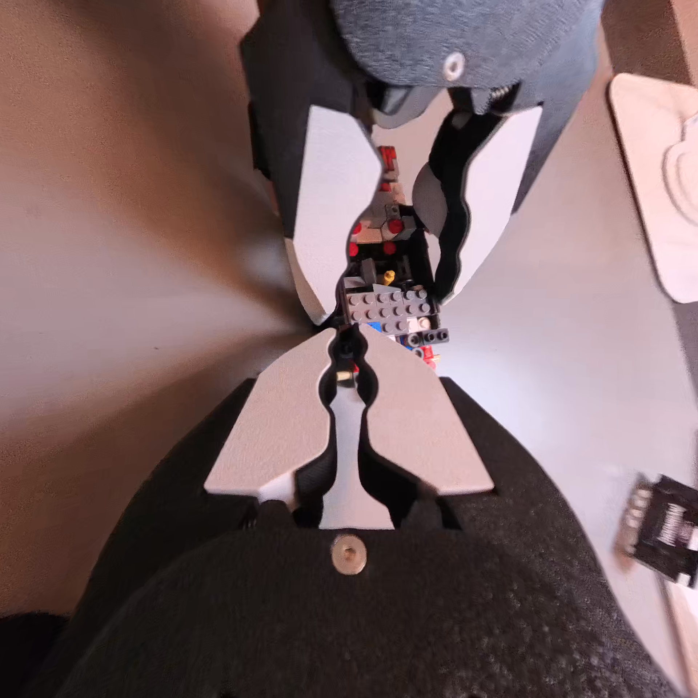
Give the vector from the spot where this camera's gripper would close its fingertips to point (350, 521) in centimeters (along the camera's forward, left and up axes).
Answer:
(1.4, -0.1, -10.1)

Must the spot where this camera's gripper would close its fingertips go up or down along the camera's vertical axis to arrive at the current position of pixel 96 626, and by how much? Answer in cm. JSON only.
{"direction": "down", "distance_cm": 5.1}

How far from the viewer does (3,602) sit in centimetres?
11.5

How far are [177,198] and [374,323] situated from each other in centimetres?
12.2

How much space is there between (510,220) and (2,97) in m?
0.294

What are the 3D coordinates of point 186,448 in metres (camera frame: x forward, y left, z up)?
(0.072, 0.040, -0.025)

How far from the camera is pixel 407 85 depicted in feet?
0.265

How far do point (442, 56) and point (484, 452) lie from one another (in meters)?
0.104

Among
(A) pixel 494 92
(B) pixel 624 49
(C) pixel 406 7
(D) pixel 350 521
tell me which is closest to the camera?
(C) pixel 406 7

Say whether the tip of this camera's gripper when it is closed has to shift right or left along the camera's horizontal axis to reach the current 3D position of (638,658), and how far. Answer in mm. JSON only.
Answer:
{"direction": "right", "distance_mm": 42}

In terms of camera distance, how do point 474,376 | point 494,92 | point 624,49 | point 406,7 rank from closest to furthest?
point 406,7 → point 494,92 → point 474,376 → point 624,49

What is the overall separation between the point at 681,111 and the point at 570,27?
1.287 feet

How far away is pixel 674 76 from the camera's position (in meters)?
0.316

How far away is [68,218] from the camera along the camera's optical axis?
0.450 ft

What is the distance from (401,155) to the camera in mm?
198

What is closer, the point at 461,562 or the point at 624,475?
the point at 461,562

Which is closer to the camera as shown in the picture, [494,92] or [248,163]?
[494,92]

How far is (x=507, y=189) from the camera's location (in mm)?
118

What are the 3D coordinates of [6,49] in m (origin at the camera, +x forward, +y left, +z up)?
(0.138, 0.161, 0.140)

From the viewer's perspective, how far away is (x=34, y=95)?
139mm

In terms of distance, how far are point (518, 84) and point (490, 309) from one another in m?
0.133

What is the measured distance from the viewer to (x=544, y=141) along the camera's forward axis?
0.107 m

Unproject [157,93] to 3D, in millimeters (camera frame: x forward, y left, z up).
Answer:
(156, 102, 136)

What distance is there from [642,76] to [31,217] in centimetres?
52.0

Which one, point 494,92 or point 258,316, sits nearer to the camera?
point 494,92

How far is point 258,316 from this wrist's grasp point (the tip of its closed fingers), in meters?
0.051

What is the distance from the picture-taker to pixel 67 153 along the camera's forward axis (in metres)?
0.140
